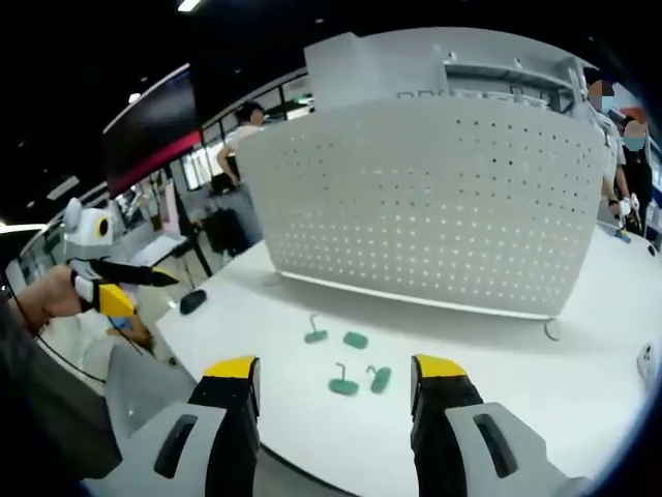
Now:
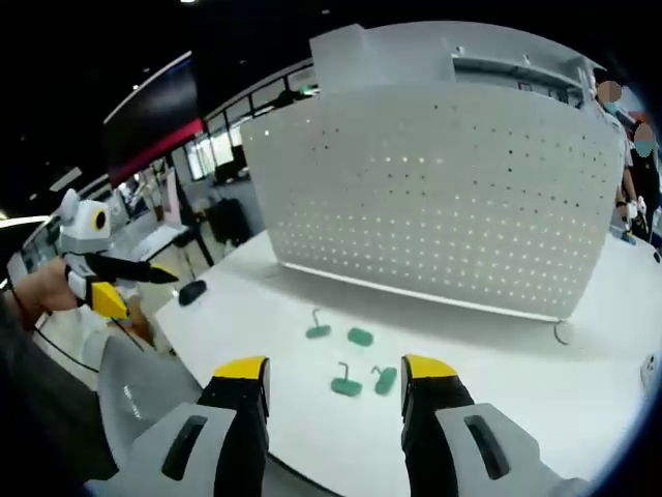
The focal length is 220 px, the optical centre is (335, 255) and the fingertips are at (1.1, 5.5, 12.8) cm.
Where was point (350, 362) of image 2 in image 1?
[347, 363]
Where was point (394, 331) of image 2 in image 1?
[388, 334]
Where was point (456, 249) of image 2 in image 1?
[445, 254]
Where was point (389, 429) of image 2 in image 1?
[386, 425]
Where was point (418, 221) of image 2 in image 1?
[408, 229]
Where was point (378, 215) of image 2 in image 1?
[370, 225]
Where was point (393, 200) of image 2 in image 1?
[384, 210]
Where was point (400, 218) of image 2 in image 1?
[391, 227]
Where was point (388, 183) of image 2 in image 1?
[379, 195]
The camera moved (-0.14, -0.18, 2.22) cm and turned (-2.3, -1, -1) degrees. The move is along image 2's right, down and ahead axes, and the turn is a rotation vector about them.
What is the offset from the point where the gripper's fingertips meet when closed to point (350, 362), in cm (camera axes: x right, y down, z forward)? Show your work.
Same point in image 1: (347, 363)
Lens distortion: small
With the camera's turn undone = (347, 363) rotated by (2.3, 1, 1) degrees = (349, 353)
Disparity in y = 353 - 362 = -9 px, too small to triangulate
Depth ≈ 31.1 cm
Right of the camera ≈ 2.4 cm
Down from the camera ≈ 16.4 cm
From the fingertips = (right, down, depth) - fingertips = (2.4, 16.4, 31.1) - (1.1, 5.5, 12.8) = (1.3, 10.9, 18.3) cm
Would closing now pinch that exact spot? no
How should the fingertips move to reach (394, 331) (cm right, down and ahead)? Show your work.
Same point in image 1: (388, 334)
Lens distortion: small
With the camera's turn undone = (388, 334) rotated by (2.3, 1, 1) degrees = (390, 325)
Disparity in y = 325 - 331 = -6 px, too small to triangulate
Depth ≈ 34.8 cm
Right of the camera ≈ 10.1 cm
Down from the camera ≈ 12.9 cm
From the fingertips = (right, down, depth) - fingertips = (10.1, 12.9, 34.8) - (1.1, 5.5, 12.8) = (9.0, 7.4, 22.0) cm
Would closing now pinch that exact spot? no
